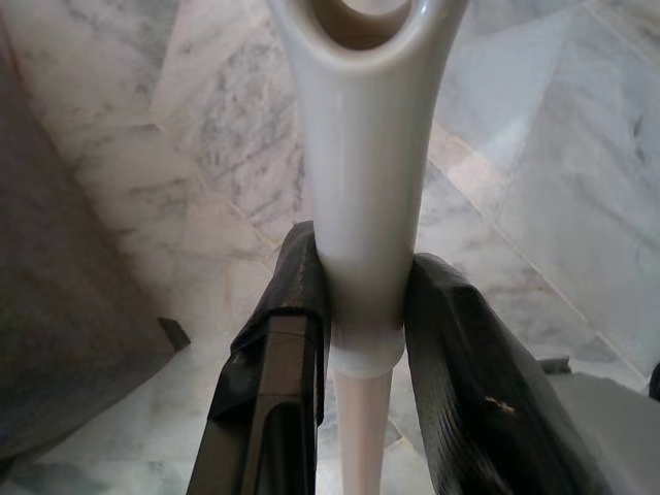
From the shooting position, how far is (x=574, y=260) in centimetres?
60.2

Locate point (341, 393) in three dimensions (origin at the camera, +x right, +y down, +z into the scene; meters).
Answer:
(0.002, 0.042, 0.122)

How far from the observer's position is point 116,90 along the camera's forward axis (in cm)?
82.7

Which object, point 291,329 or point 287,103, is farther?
point 287,103

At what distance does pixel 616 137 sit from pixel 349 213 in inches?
27.08

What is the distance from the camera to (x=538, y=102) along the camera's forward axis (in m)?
0.622

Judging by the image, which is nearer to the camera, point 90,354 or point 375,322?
point 375,322

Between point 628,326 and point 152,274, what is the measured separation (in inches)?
31.11

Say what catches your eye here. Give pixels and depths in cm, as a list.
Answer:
- smooth white handle (362, 154): 6.5 cm

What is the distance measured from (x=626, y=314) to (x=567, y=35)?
1.385ft

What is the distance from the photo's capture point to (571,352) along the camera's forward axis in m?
0.597

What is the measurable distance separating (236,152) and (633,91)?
0.628m

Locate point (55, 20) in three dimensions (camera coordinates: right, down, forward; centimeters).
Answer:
(-58.9, -49.3, 86.5)

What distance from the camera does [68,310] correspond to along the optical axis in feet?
1.489

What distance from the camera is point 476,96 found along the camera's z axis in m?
0.640

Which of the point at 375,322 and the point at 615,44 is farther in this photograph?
the point at 615,44

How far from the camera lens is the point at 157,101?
2.604 ft

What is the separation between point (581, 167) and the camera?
1.990 feet
